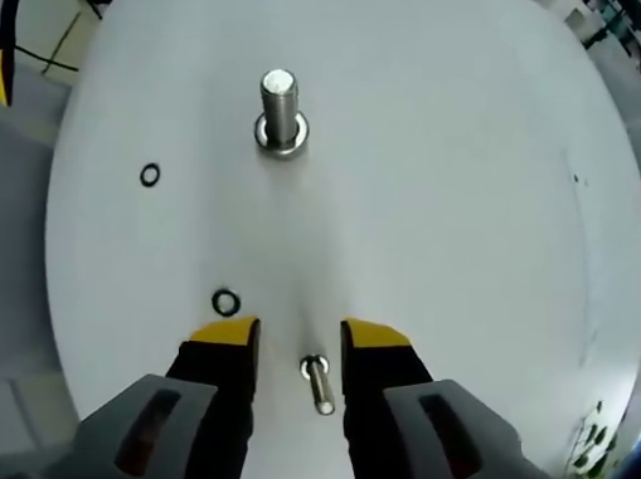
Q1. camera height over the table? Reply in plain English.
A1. The camera is 0.172 meters above the table.

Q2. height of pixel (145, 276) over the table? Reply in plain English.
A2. Measured up from the table, pixel (145, 276) is at 0.000 meters.

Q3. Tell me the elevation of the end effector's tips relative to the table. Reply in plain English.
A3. To bring its tips level with the table, the hand must descend 0.036 meters.

